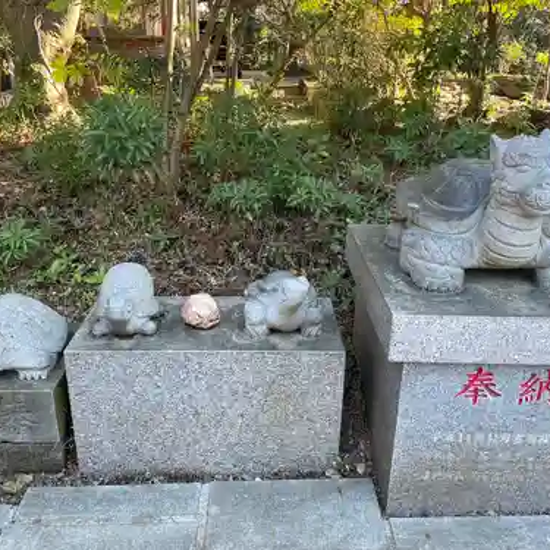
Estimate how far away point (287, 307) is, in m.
2.646
